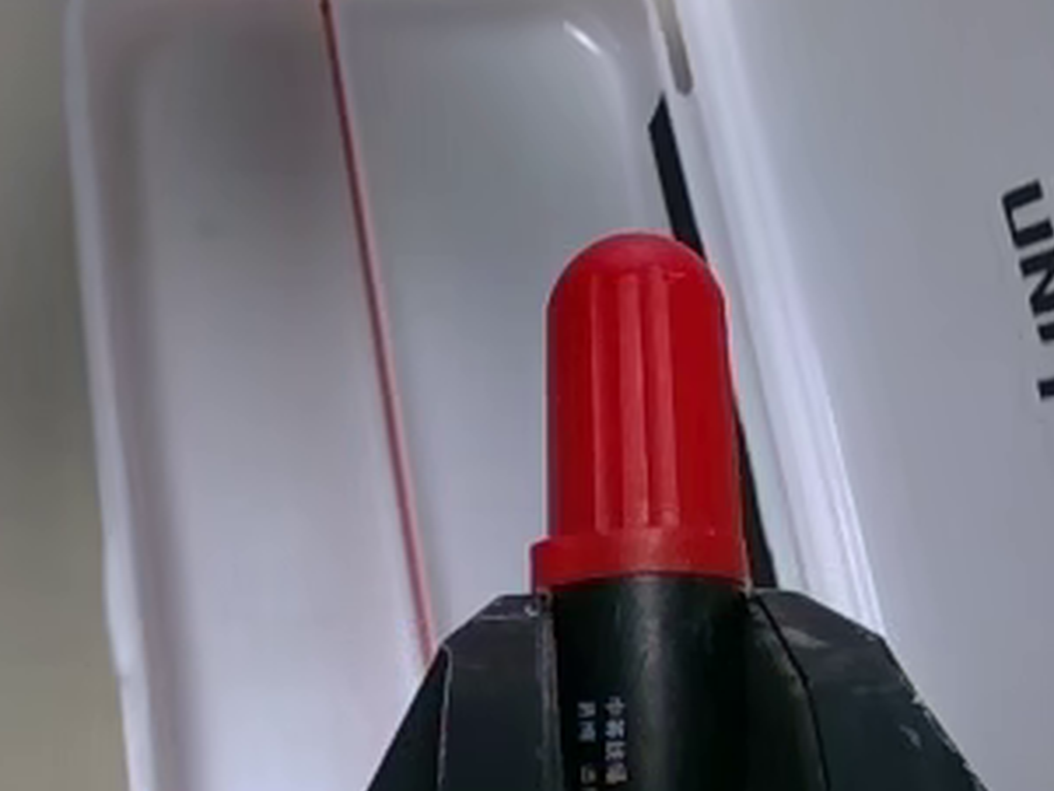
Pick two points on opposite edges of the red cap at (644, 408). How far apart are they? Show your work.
Physical size ≈ 1.7 cm
Opposite edges: (548, 412), (734, 406)
Size in the image = sqrt((734 - 548)^2 + (412 - 406)^2) = 186 px
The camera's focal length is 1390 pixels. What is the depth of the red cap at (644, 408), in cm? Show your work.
Distance from the camera = focal length * physical size / size in the image = 1390 * 1.7 / 186 = 12.7 cm
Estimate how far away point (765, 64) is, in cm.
19.5
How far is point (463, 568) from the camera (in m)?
0.185
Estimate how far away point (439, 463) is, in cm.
18.9
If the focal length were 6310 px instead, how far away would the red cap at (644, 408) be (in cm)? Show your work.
Distance from the camera = focal length * physical size / size in the image = 6310 * 1.7 / 186 = 57.7 cm
